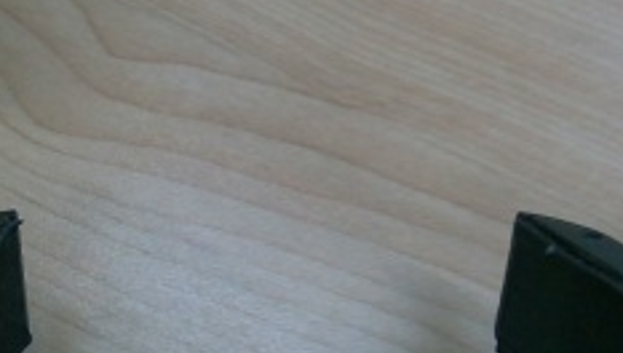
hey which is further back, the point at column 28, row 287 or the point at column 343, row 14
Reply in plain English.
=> the point at column 343, row 14
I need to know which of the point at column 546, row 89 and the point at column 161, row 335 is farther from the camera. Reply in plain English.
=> The more distant is the point at column 546, row 89.
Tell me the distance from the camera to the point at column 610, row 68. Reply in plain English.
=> Roughly 15.2 cm.
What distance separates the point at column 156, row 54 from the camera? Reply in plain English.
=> Roughly 13.8 cm from the viewpoint.
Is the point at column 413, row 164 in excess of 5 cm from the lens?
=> yes
